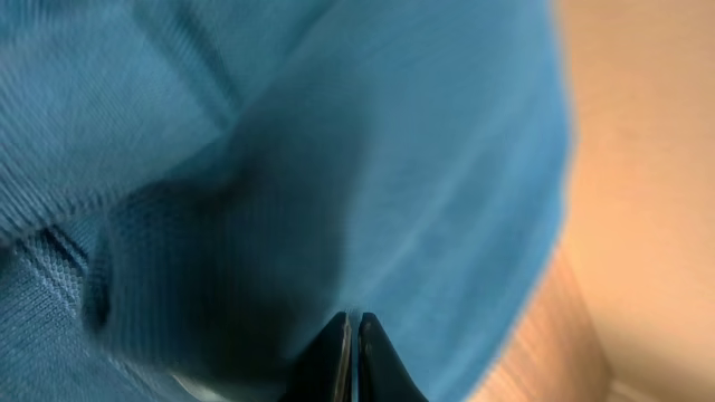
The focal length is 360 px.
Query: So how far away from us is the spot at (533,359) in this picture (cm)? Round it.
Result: 61 centimeters
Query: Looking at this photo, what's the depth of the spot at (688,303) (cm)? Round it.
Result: 53 centimeters
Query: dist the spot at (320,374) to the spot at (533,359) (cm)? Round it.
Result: 67 centimeters
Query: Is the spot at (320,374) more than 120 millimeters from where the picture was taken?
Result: no
